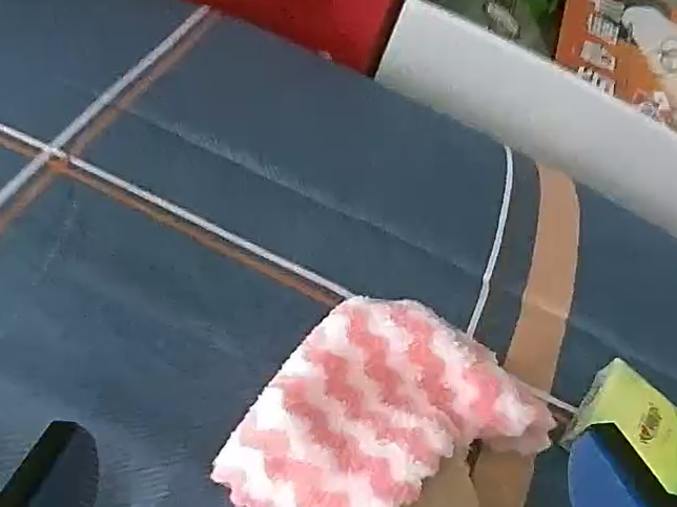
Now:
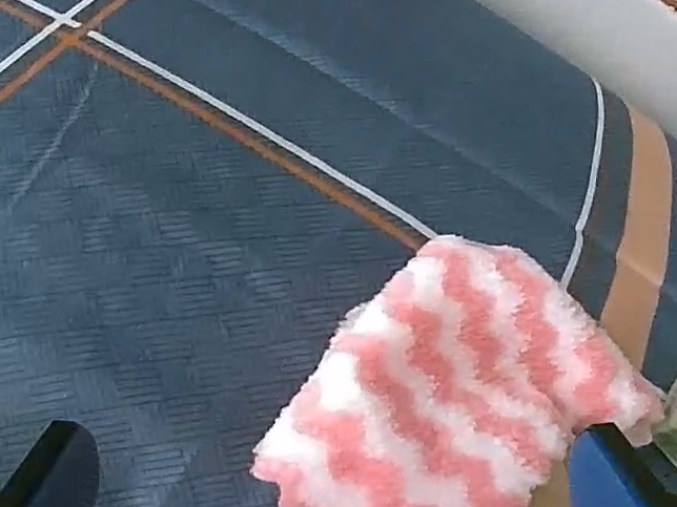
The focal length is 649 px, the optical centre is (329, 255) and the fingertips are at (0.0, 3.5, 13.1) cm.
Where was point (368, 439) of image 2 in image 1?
[292, 448]
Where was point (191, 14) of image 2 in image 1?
[156, 137]
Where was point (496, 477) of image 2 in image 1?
[393, 470]
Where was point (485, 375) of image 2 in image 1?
[388, 399]
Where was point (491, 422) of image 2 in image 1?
[390, 431]
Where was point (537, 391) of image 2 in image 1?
[435, 408]
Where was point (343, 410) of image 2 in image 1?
[273, 429]
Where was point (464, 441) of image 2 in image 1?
[367, 446]
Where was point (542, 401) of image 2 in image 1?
[437, 415]
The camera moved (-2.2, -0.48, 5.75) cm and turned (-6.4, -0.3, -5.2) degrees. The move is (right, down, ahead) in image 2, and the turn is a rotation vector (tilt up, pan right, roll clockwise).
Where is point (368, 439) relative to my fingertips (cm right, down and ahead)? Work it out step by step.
Match in image 1: (292, 448)
Lens distortion: small
Corrected for the turn = (292, 448) rotated by (6.4, 0.3, 5.2) degrees = (283, 368)
Parallax in x = 283 − 368 = -85 px
Pixels from centre = 283 − 329 = -46 px
Depth = (focal length × move right − pixels from centre × move ahead) / parallax = (649 × (-2.2) − (-46) × 5.75) / (-85) = (-1427.8 − (-264.5)) / (-85) = -1163.3 / (-85) = 13.7 cm
Right of the camera = (x − centre x) × depth / focal length = (368 − 329) × 13.7 / 649 = 0.8 cm
Down from the camera = (y − centre y) × depth / focal length = (439 − 255) × 13.7 / 649 = 3.9 cm
Offset = (right, down, depth) − fingertips = (0.8, 3.9, 13.7) − (0.0, 3.5, 13.1) = (0.8, 0.4, 0.6) cm
Is that point where the fingertips would close? maybe
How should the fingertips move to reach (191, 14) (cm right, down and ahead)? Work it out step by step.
Match in image 1: (156, 137)
Lens distortion: too large to triangulate
Depth by eye ≈ 22.6 cm
Right of the camera ≈ -5.1 cm
Down from the camera ≈ -9.0 cm
Offset = (right, down, depth) − fingertips = (-5.1, -9.0, 22.6) − (0.0, 3.5, 13.1) = (-5.1, -12.5, 9.5) cm
Is that point where the fingertips would close? no
